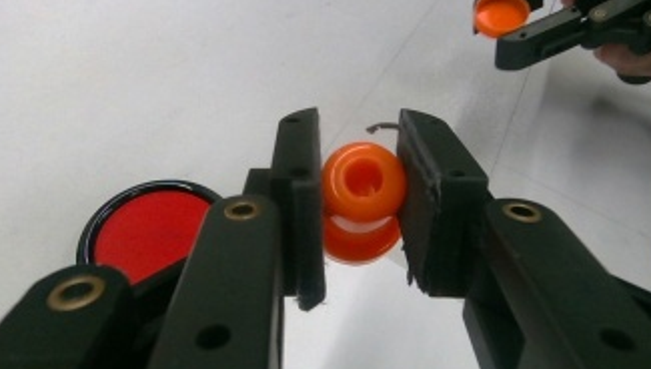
What's the distance from my viewpoint to the small orange bottle located at (x=361, y=197) (m)?
=> 0.102 meters.
Could you estimate how far the round dish located at (x=145, y=235) is from the camera (m)?
=> 0.191 meters.
How far away does the point at (x=147, y=307) sit from the point where this was shot (m)?
=> 0.072 meters.
Tell me how far into the scene the point at (x=65, y=255) sits, measured from the camera. (Unit: m)
=> 0.191 meters.
Given the point at (x=433, y=275) and the point at (x=89, y=167), return the one farther from the camera.
=> The point at (x=89, y=167).
